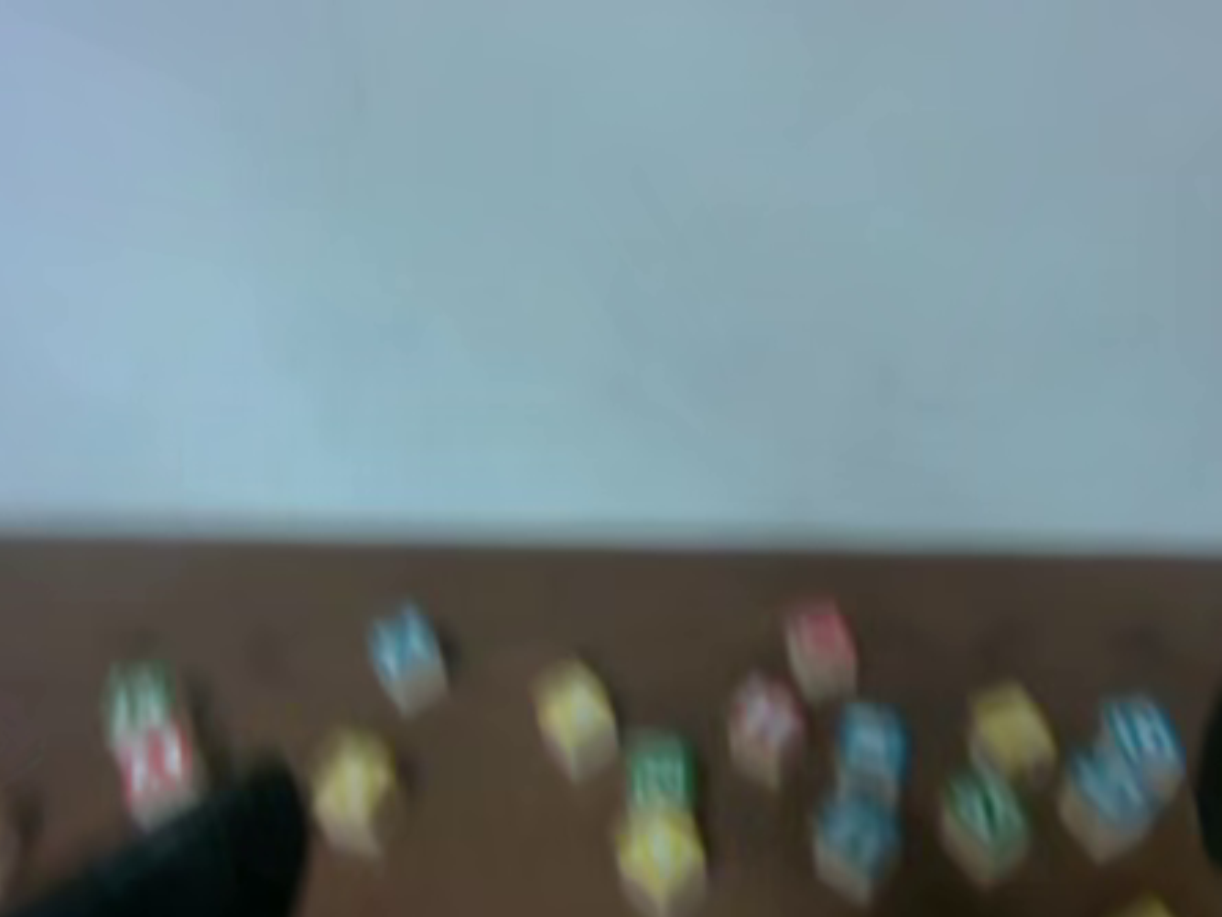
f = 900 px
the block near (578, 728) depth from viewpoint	45.9 cm
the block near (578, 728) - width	3.8 cm
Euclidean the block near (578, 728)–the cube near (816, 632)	14.2 cm
